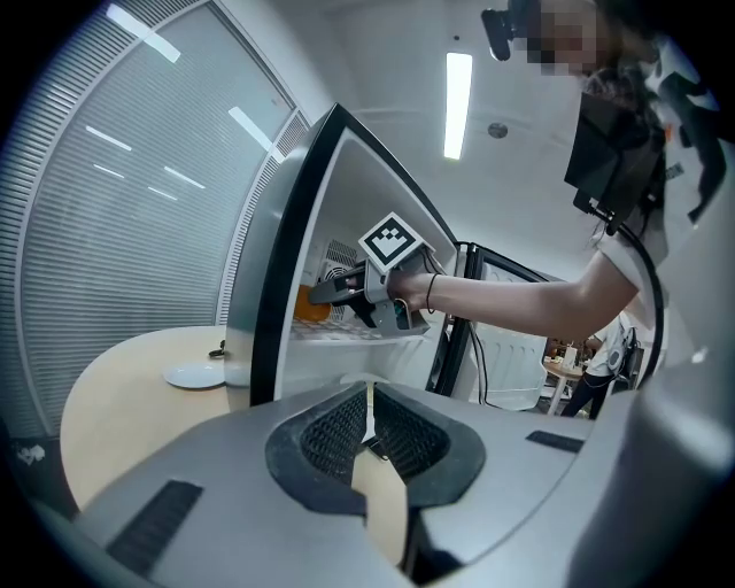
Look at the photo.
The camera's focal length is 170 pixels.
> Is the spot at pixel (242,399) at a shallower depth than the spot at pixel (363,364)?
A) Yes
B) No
A)
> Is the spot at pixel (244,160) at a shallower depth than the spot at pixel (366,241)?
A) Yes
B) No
B)
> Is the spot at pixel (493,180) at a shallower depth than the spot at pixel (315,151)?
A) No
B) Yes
A)
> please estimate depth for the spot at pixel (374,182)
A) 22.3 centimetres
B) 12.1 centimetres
A)
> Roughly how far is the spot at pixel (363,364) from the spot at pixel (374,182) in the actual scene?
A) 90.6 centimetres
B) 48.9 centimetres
B)
